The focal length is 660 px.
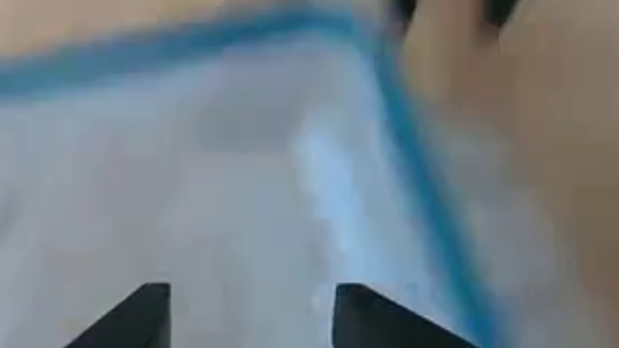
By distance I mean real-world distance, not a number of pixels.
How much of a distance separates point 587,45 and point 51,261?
23.7cm

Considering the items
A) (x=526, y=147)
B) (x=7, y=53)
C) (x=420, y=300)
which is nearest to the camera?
(x=420, y=300)

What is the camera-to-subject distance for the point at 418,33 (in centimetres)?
30.8

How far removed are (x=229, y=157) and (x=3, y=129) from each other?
10.7 centimetres

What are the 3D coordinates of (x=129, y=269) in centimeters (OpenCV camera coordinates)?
(-6.8, 3.6, 24.2)

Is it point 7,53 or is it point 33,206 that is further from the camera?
point 7,53

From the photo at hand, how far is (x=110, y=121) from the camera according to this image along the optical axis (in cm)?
28.5

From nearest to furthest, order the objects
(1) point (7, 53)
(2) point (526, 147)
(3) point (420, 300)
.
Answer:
(3) point (420, 300)
(2) point (526, 147)
(1) point (7, 53)

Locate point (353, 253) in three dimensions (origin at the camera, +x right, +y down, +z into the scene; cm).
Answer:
(1.5, 2.9, 24.5)

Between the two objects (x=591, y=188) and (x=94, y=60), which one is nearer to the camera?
(x=591, y=188)

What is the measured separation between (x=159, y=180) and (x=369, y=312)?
7.29 inches

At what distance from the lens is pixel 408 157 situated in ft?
0.880

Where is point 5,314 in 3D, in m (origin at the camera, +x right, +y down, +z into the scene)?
(-0.114, 0.053, 0.231)

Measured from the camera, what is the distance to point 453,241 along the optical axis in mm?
247

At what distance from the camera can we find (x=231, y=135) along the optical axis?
27.8cm

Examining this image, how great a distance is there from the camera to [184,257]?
0.244 metres

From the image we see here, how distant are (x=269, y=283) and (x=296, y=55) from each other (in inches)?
4.47

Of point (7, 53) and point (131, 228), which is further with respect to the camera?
point (7, 53)

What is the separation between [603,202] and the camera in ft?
0.835

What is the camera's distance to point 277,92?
0.291 metres

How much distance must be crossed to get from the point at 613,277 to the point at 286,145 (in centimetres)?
12.5

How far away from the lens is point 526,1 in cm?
31.6

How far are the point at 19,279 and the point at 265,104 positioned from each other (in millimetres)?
126
